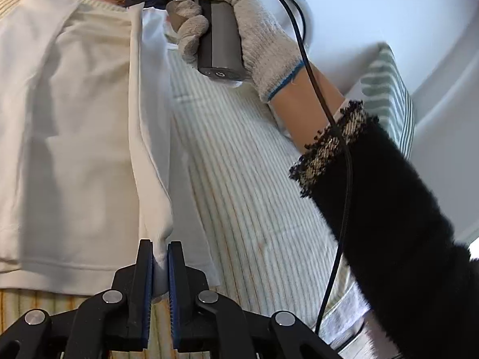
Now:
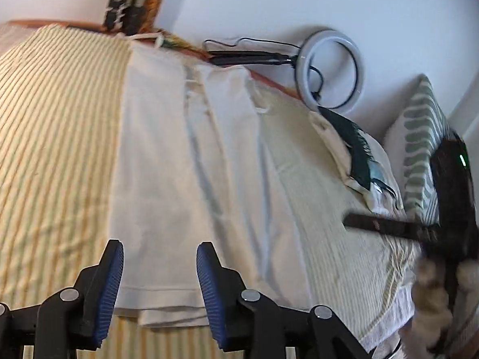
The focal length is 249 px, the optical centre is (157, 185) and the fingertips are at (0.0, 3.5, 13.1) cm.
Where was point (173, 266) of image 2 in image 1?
out of view
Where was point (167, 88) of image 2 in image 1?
[46, 18]
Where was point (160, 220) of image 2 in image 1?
out of view
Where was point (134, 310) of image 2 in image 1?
out of view
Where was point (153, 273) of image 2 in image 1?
out of view
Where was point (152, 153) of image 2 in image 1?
out of view
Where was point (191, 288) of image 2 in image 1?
out of view
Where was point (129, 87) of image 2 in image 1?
[3, 20]
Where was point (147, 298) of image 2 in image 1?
out of view
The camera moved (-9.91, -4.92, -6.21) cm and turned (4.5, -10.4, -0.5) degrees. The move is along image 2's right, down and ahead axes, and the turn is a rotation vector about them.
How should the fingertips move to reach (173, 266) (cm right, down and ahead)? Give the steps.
Match in image 1: out of view, so can't triangulate
Depth: about 18.1 cm
Right of the camera: about 1.2 cm
Down from the camera: about 6.1 cm
Offset = (right, down, depth) - fingertips = (1.2, 6.1, 18.1) - (0.0, 3.5, 13.1) = (1.2, 2.6, 5.0) cm
Between the fingers? no
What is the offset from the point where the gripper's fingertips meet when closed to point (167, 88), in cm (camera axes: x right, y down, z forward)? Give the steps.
Match in image 1: (46, 18)
Lens distortion: too large to triangulate
Depth: about 32.8 cm
Right of the camera: about 1.3 cm
Down from the camera: about -13.5 cm
Offset = (right, down, depth) - fingertips = (1.3, -13.5, 32.8) - (0.0, 3.5, 13.1) = (1.3, -17.0, 19.7) cm
Between the fingers? no
